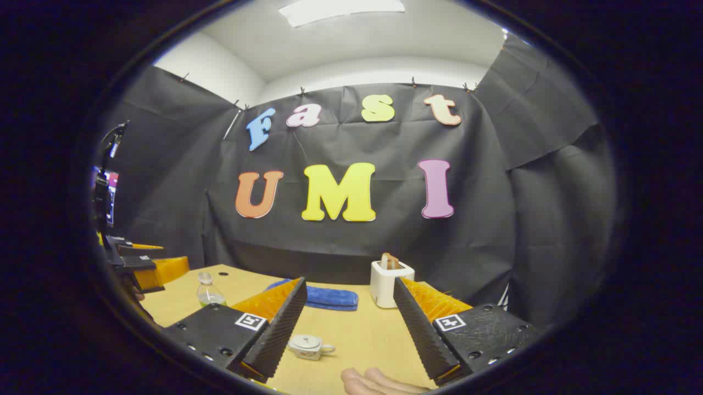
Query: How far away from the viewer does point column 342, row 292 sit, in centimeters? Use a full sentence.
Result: From the lens, point column 342, row 292 is about 59.5 centimeters away.
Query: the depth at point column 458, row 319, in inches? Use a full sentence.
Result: In this image, the depth of point column 458, row 319 is roughly 2.3 inches.
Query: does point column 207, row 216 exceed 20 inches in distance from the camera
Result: Yes.
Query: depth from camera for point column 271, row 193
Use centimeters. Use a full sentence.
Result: Along the camera's viewing axis, point column 271, row 193 is 87.4 centimeters out.
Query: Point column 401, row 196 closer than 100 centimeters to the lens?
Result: Yes.
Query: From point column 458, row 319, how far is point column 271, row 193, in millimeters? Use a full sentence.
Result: Going straight from point column 458, row 319 to point column 271, row 193 covers 965 millimeters.
